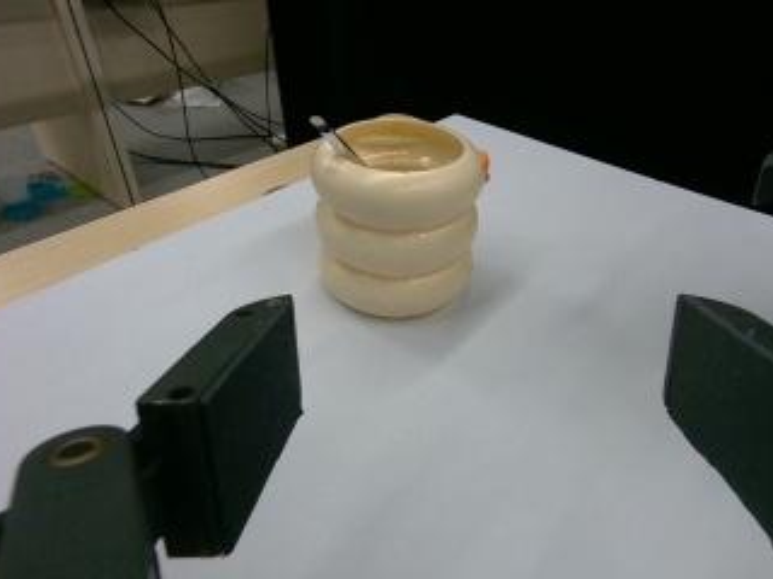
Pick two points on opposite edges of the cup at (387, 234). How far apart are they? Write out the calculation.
Physical size ~ 12.9 cm
Opposite edges: (373, 314), (409, 117)
Size in pixels = sqrt((409 - 373)**2 + (314 - 117)**2) = 200 px
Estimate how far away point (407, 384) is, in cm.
29.3
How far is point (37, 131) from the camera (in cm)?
175.7
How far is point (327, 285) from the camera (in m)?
0.338
